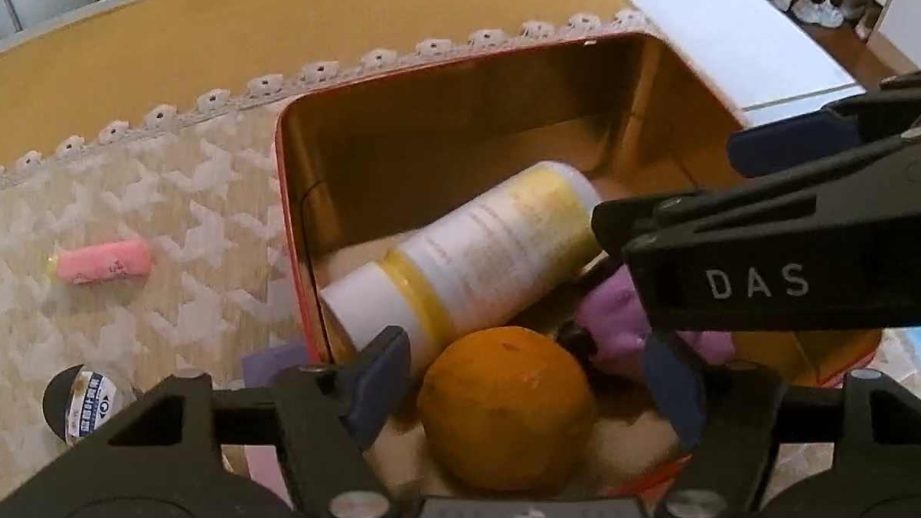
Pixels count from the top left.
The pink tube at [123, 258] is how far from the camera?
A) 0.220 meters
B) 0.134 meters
A
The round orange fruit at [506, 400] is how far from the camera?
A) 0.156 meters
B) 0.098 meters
A
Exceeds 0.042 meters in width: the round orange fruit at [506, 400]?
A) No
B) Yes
B
